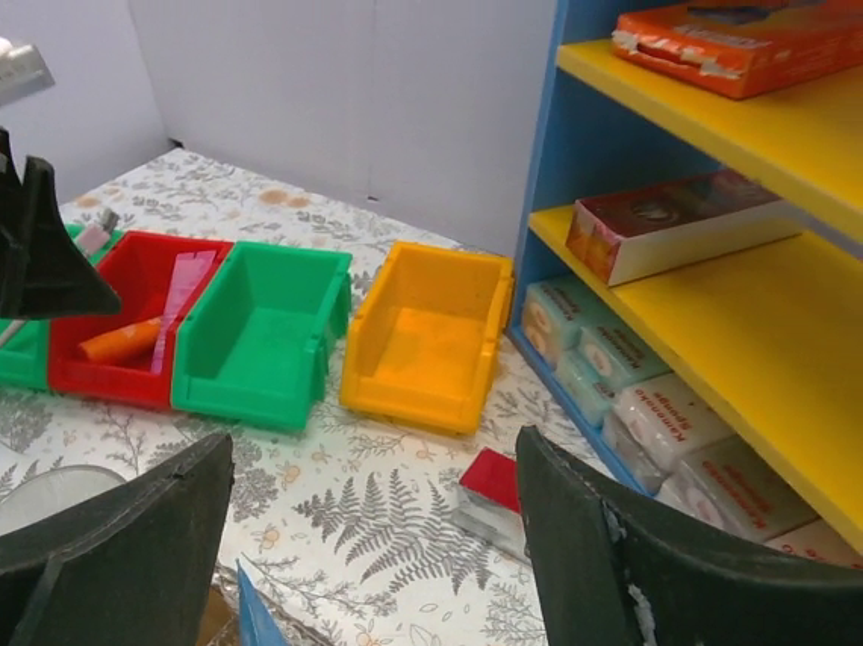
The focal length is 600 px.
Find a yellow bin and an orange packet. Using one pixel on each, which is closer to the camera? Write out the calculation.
Yellow bin: pixel (430, 321), depth ≈ 62.0 cm
Orange packet: pixel (127, 341), depth ≈ 55.9 cm
Comparison: 55.9 < 62.0
Closer: orange packet
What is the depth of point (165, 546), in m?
0.10
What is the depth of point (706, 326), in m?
0.40
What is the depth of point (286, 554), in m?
0.44
